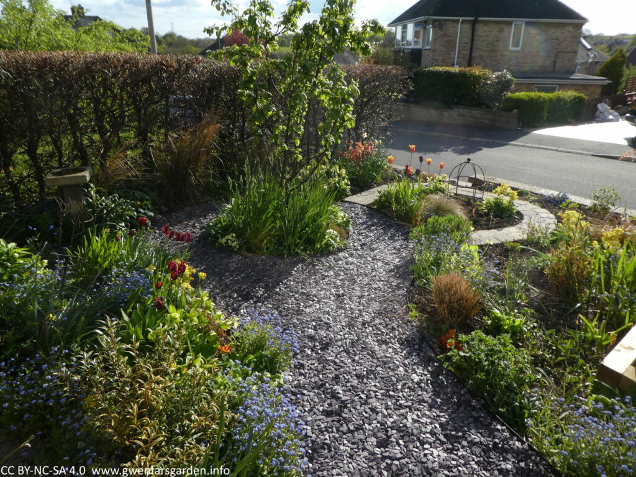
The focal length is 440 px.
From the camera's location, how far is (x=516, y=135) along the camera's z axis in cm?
1469

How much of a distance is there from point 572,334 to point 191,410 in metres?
2.88

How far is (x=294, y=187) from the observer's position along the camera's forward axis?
5.37m

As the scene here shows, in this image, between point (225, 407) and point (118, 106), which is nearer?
point (225, 407)

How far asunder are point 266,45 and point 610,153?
420 inches

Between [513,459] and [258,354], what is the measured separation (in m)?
1.72

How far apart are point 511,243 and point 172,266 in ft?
12.5

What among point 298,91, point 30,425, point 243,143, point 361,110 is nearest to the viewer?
point 30,425

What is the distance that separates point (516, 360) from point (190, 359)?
2.20m

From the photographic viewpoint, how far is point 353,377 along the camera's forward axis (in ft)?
10.3

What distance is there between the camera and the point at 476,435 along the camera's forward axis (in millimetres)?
2686

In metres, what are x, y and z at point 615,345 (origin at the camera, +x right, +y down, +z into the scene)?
(2.26, 0.81, 3.32)

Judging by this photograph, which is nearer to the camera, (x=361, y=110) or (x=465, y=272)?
(x=465, y=272)

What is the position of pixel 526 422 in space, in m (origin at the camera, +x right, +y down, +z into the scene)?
(1.27, 1.11, 2.65)

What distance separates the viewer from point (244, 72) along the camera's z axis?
552cm

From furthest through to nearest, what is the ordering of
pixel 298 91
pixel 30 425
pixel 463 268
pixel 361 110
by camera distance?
pixel 361 110 > pixel 298 91 > pixel 463 268 > pixel 30 425

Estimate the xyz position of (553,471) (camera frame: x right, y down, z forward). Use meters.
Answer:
(1.31, 1.30, 2.44)

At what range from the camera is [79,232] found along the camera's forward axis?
475 centimetres

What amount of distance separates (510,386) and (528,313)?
3.14 ft

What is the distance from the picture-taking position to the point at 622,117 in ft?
68.7

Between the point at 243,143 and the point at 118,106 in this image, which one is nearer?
the point at 118,106

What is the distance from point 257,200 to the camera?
4922mm

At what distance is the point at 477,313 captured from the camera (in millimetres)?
3887
